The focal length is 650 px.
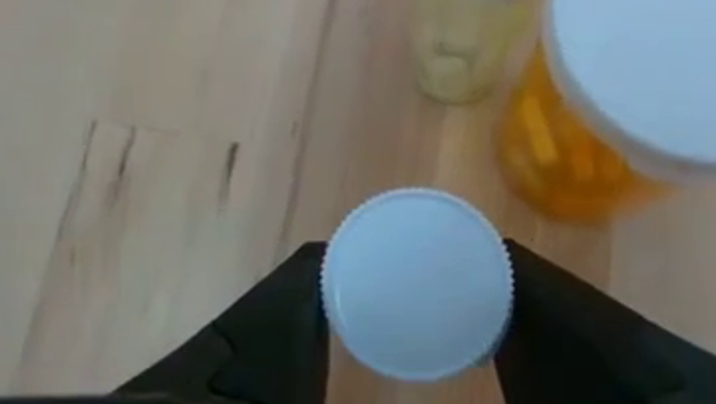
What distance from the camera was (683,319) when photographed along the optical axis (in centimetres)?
14.9

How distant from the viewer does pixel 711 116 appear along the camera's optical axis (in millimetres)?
90

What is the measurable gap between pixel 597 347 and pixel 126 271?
0.12 m

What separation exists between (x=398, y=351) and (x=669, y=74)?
5.5 centimetres

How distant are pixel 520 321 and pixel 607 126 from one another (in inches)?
1.19

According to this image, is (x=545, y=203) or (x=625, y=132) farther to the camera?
(x=545, y=203)

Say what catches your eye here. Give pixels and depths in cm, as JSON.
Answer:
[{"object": "small bottle", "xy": [418, 283], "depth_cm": 9.6}]

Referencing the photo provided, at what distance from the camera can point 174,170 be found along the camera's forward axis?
15.8 cm

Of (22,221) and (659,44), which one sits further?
(22,221)

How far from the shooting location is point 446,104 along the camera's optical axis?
6.32 inches

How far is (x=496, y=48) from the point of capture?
130 mm

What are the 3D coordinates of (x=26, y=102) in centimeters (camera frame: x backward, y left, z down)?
(-16.2, 8.5, -2.6)

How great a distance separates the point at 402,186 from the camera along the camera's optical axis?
15.6cm

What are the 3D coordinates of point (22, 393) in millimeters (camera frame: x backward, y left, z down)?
(-148, 76, 43)

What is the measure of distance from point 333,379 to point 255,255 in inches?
1.31

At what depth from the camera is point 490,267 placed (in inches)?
3.73

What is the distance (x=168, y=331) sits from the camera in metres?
0.15

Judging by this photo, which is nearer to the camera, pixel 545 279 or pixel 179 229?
pixel 545 279
